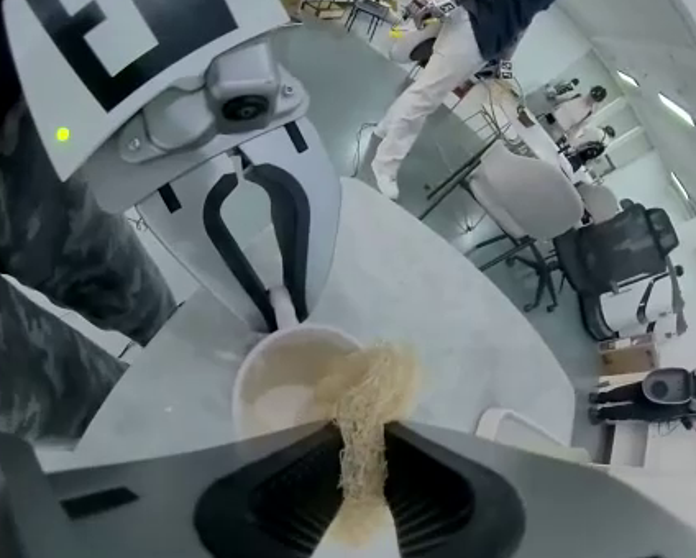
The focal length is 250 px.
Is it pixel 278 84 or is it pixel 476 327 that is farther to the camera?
pixel 476 327

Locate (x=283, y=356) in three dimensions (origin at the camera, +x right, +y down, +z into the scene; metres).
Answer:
(-0.038, 0.044, 0.137)

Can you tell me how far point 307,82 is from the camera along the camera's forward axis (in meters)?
1.470

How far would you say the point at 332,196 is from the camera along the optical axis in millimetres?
131

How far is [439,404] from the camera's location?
24.6 cm

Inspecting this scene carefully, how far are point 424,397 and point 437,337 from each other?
0.072 metres

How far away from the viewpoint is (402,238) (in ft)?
0.999

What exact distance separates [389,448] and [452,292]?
10.00 inches

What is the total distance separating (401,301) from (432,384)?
0.101 meters

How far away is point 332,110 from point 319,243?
1678 millimetres

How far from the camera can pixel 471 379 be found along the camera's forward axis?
0.900 ft

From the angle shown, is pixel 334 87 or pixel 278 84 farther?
pixel 334 87

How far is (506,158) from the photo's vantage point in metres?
0.761

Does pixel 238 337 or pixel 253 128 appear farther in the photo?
pixel 238 337

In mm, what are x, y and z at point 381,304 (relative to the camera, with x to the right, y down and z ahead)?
(36, 27, 262)

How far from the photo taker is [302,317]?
0.151m

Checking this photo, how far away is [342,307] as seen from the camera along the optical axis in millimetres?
245

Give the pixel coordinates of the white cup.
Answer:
(284, 389)
